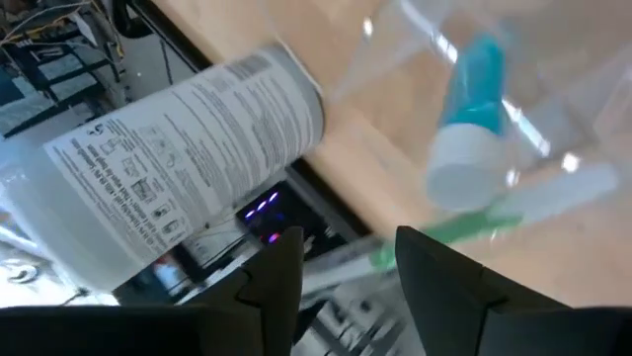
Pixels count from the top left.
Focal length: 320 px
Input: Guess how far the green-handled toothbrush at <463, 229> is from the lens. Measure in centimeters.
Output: 11.9
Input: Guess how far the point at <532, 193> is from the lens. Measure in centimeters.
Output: 11.9
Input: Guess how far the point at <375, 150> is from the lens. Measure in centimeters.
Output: 25.9
